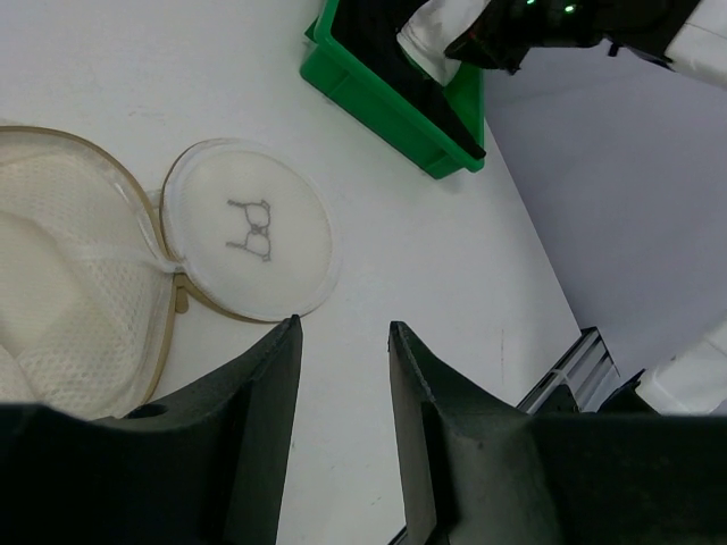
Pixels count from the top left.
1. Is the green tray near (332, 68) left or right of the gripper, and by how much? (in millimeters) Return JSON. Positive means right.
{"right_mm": -29}
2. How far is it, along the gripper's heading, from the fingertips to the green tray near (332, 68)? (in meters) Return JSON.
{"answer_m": 0.362}
